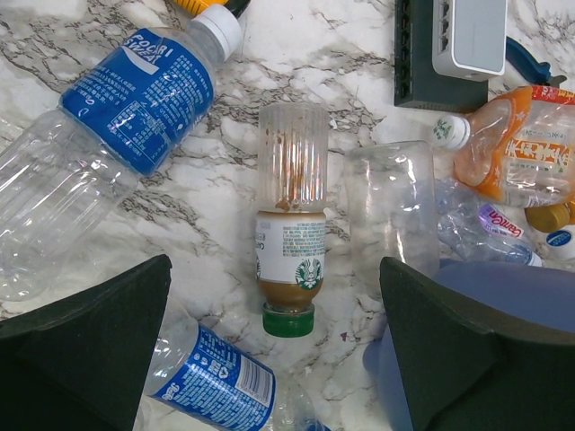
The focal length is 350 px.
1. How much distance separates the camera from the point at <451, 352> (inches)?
3.3 inches
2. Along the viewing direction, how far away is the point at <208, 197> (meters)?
0.271 meters
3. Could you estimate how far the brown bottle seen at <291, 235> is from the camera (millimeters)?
247 millimeters
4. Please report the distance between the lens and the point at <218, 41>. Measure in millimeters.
223 millimeters
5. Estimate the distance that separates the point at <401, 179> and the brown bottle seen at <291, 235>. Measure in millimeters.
98 millimeters
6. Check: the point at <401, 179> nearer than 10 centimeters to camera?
No
